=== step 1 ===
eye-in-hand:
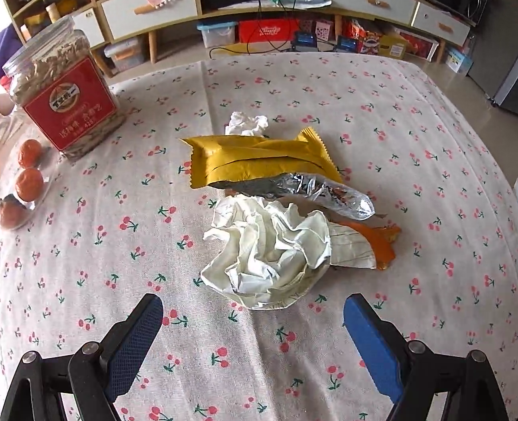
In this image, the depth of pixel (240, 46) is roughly 88.0cm.
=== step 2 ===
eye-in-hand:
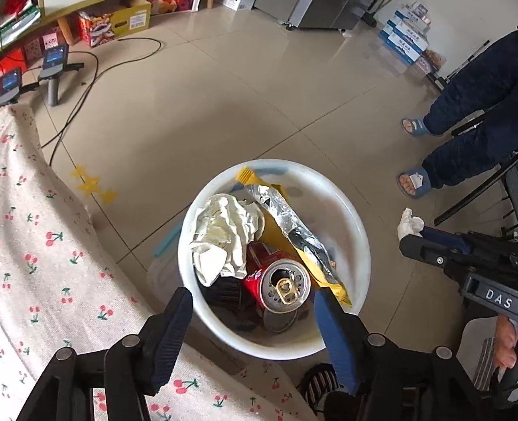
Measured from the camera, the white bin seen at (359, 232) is 25.2cm away.
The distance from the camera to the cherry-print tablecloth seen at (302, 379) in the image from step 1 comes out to 12.7cm.
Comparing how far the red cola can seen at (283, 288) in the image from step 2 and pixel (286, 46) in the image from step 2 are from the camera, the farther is pixel (286, 46) in the image from step 2.
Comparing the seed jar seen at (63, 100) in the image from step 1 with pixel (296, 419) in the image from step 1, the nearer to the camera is pixel (296, 419) in the image from step 1.
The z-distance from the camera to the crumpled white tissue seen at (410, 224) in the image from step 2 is 17.7cm.
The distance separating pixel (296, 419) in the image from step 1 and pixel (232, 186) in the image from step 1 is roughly 15.7cm.
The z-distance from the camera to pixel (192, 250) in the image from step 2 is 18.7cm.
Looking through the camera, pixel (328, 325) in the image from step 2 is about 8.5cm away.
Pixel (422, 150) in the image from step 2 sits 103.0cm from the camera.
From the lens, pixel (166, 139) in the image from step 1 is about 21.5cm away.
